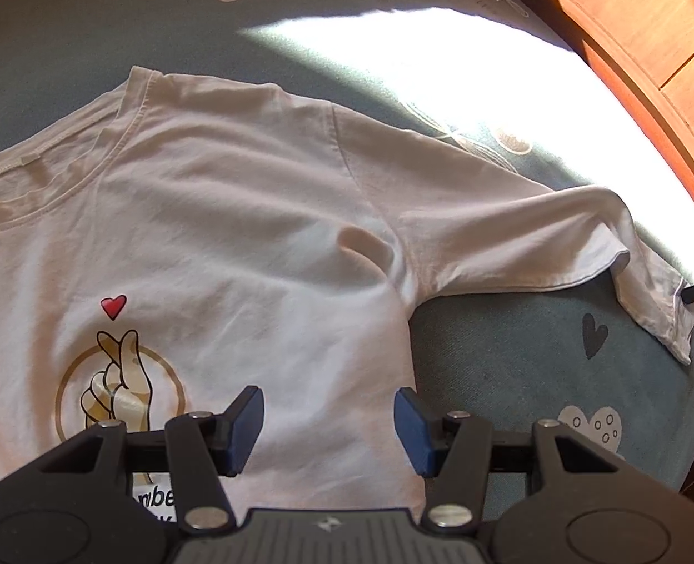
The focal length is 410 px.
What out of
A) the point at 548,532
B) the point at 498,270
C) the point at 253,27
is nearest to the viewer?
the point at 548,532

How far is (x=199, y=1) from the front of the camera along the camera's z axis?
0.33 meters

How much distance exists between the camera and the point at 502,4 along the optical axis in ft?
1.77

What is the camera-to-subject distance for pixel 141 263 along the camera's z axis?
21.9 centimetres

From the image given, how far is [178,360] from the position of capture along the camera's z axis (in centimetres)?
20.5

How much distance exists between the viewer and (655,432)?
0.30 meters

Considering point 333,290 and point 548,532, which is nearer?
point 548,532

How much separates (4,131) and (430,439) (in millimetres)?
340

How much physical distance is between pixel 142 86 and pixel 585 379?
15.92 inches

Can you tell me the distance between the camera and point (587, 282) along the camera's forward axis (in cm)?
33.2

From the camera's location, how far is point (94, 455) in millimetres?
78

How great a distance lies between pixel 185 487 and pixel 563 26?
0.78m

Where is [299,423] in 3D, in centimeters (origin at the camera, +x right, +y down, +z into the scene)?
(-2.2, 6.5, 18.7)

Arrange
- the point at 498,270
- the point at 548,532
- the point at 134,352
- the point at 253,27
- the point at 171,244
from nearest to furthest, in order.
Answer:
1. the point at 548,532
2. the point at 134,352
3. the point at 171,244
4. the point at 498,270
5. the point at 253,27

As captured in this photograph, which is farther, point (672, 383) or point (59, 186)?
point (672, 383)

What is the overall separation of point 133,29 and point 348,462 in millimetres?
383

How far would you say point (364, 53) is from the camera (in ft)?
1.18

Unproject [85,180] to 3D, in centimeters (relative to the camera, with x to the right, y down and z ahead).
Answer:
(-16.5, -6.6, 22.7)

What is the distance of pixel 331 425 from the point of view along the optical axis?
18.8 centimetres

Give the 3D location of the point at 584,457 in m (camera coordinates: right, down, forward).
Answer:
(0.054, 0.039, 0.079)

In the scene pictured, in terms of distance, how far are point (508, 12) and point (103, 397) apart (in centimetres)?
70.8

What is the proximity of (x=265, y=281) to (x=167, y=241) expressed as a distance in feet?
0.20

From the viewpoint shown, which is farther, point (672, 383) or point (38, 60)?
point (672, 383)
